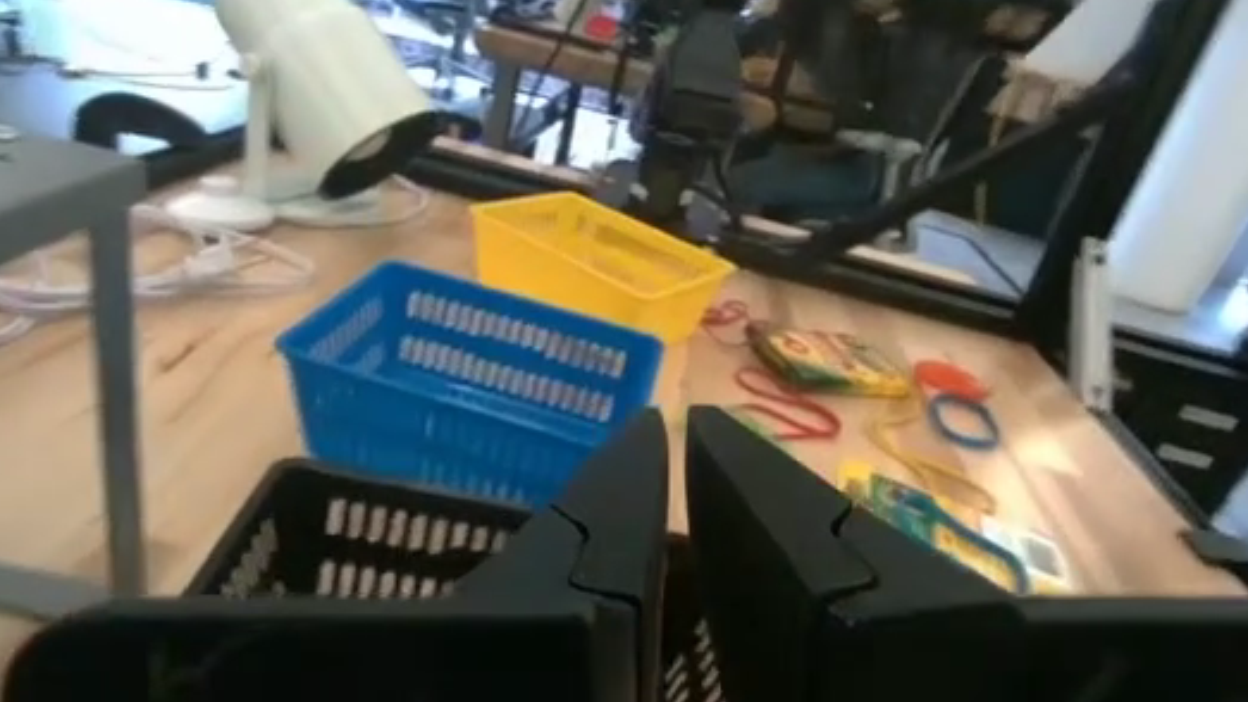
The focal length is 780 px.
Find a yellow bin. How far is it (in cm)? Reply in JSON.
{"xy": [619, 290], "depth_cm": 45.3}
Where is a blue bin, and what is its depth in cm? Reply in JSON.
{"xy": [545, 383], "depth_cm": 40.8}
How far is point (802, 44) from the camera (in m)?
0.387
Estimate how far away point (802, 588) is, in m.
0.061
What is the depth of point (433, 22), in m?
4.123
